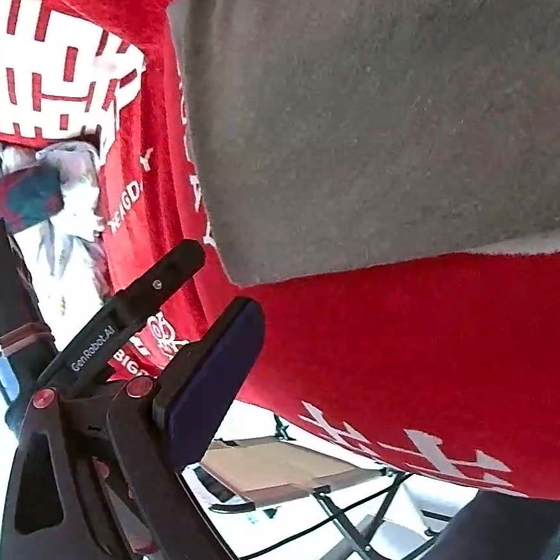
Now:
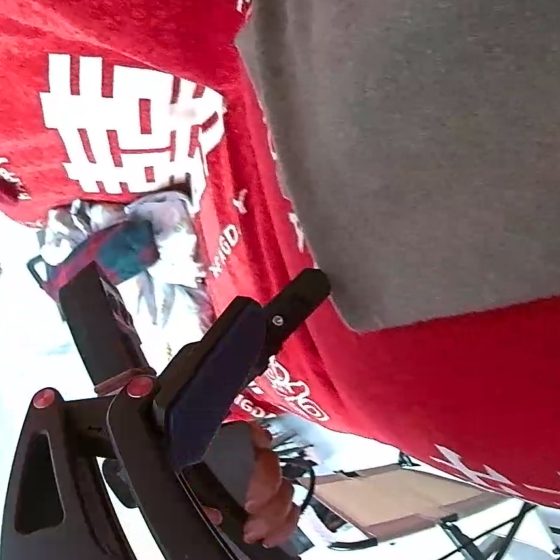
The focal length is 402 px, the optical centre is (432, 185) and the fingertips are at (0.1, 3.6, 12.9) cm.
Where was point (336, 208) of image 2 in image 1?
[232, 180]
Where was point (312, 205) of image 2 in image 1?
[211, 174]
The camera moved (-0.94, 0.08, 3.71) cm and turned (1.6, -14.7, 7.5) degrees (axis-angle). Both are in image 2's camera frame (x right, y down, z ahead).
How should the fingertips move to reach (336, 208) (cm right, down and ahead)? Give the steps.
Same point in image 1: (232, 180)
Lens distortion: too large to triangulate
Depth: about 19.9 cm
Right of the camera = (x - centre x) * depth / focal length = (336 - 432) * 19.9 / 402 = -4.8 cm
Down from the camera = (y - centre y) * depth / focal length = (208 - 185) * 19.9 / 402 = 1.1 cm
From the fingertips = (right, down, depth) - fingertips = (-4.8, 1.1, 19.9) - (0.1, 3.6, 12.9) = (-4.9, -2.5, 7.0) cm
Between the fingers? no
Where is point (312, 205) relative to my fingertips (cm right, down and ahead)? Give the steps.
Same point in image 1: (211, 174)
Lens distortion: too large to triangulate
Depth: about 20.9 cm
Right of the camera: about -6.4 cm
Down from the camera: about 1.1 cm
From the fingertips = (right, down, depth) - fingertips = (-6.4, 1.1, 20.9) - (0.1, 3.6, 12.9) = (-6.5, -2.5, 8.0) cm
Between the fingers? no
